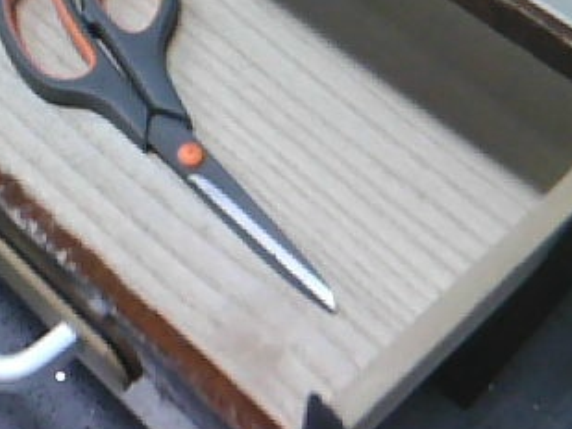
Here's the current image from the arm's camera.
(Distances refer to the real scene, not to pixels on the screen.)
What distance separates point 256,50 from point 452,43? A rough figure will do. 8 cm
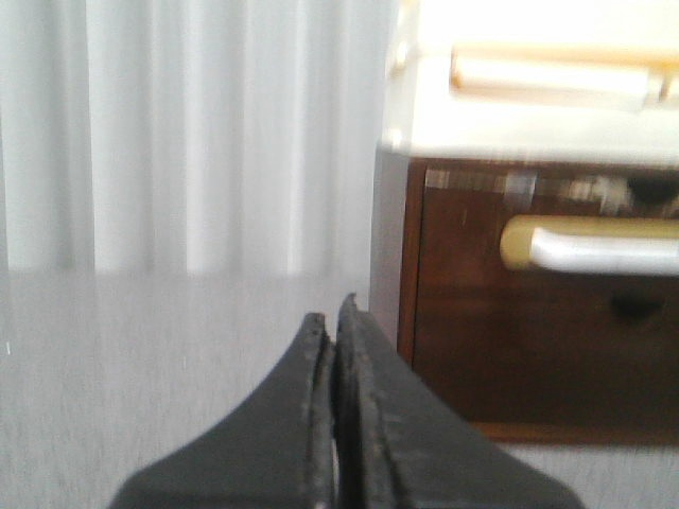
What distance separates point 233,384 from point 144,31? A rough figure will do. 55 cm
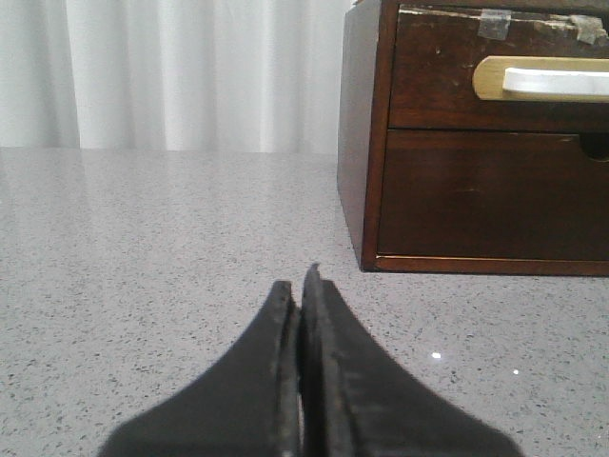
What distance separates point 563,149 from point 101,387? A rough figure will do. 34 cm
